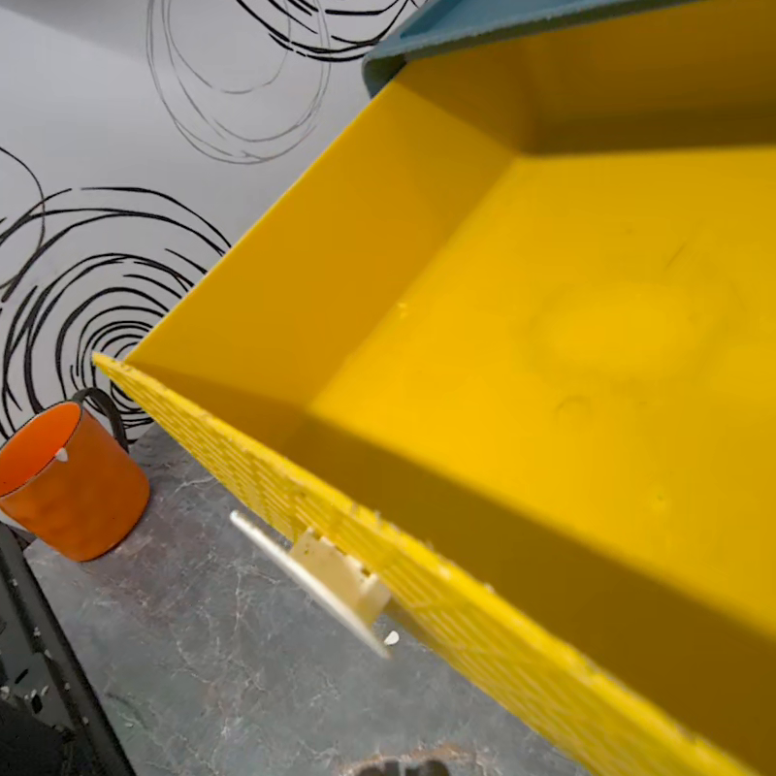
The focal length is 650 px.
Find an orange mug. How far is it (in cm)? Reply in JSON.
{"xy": [65, 483], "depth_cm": 45.9}
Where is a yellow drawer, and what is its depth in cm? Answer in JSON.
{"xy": [654, 338], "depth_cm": 17.6}
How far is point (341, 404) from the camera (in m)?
0.221
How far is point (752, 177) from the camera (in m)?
0.186
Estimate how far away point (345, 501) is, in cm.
10.9
